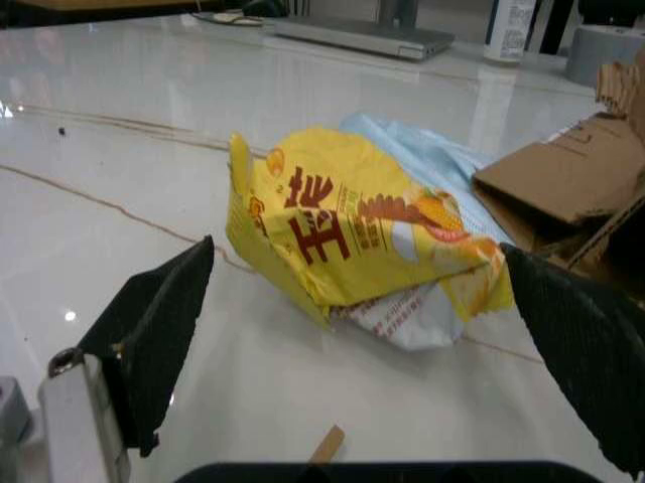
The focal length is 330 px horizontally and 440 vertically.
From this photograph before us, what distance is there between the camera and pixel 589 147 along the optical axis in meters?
0.190

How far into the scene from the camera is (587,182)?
16.3 cm

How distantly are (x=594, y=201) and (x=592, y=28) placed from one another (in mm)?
400

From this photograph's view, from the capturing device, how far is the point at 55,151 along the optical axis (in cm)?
23.3

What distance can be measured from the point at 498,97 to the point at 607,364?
34.4cm

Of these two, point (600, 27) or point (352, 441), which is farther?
point (600, 27)

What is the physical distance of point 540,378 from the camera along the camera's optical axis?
0.373 feet

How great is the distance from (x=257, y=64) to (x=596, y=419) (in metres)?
0.439

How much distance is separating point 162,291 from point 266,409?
0.044 meters

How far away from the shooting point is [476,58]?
51.2 centimetres

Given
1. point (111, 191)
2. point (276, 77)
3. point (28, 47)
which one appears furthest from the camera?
point (28, 47)

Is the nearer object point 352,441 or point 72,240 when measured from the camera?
point 352,441

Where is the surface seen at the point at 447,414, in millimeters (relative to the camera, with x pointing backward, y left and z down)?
(-105, -41, 41)

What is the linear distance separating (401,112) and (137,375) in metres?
0.290

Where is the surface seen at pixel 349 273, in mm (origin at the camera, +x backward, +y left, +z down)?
(-112, -10, 7)

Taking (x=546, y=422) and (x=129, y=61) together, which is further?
(x=129, y=61)

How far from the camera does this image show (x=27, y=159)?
22.2 centimetres

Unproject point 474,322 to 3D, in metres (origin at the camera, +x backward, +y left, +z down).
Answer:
(-0.130, -0.062, 0.023)

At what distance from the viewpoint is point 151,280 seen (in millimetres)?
89

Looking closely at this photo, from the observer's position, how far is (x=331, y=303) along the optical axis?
4.59 inches

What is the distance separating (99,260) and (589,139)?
0.275 meters

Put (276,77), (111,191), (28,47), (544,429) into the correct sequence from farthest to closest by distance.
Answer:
(28,47) > (276,77) > (111,191) > (544,429)

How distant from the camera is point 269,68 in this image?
16.41 inches
